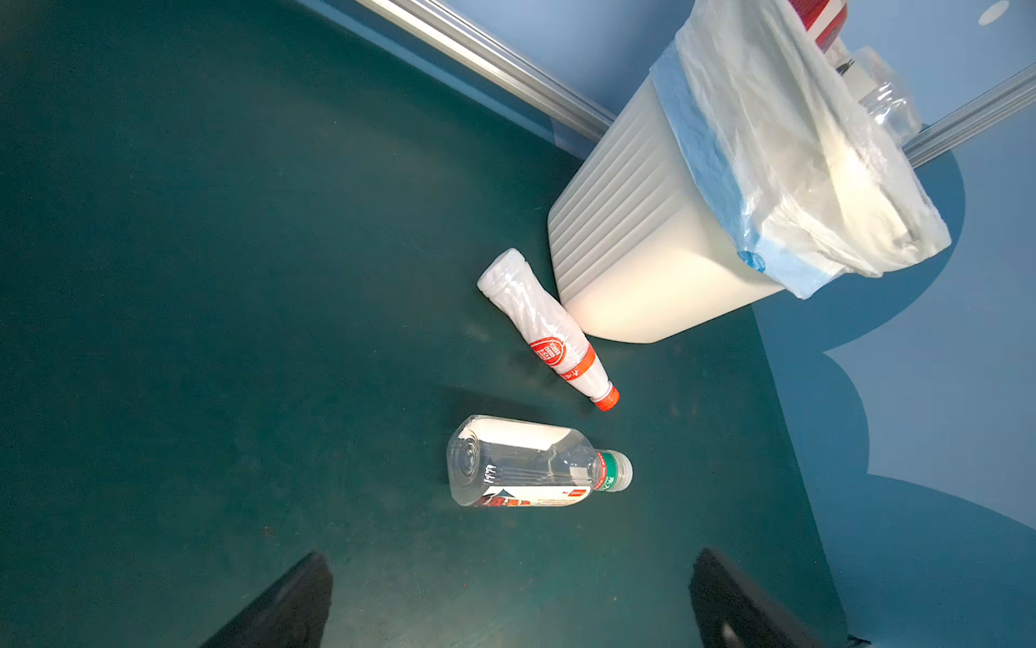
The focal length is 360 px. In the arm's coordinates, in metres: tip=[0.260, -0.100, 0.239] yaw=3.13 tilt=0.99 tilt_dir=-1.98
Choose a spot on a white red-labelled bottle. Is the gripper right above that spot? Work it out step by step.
White red-labelled bottle: pixel (509, 282)
Going straight down, the gripper lands at: (354, 539)
Offset right in the picture: about 0.100 m
Offset up in the picture: about 0.210 m
Picture right, in the arm's axes = (cos(yaw), sin(yaw)) = (cos(3.13), sin(3.13)) = (-1.000, 0.012)
Picture up, in the arm's axes = (-sin(yaw), cos(yaw)) = (-0.012, -1.000)
Move = offset right * picture right + offset up * picture up = 0.100 * (-1.000, 0.012) + 0.210 * (-0.012, -1.000) = (-0.103, -0.209) m
Target = tip + move = (0.260, -0.100) + (-0.103, -0.209) = (0.157, -0.309) m
Length of the move = sqrt((-0.103)^2 + (-0.209)^2) = 0.233 m
Lined up (within 0.02 m)? 0.233 >= 0.02, so no
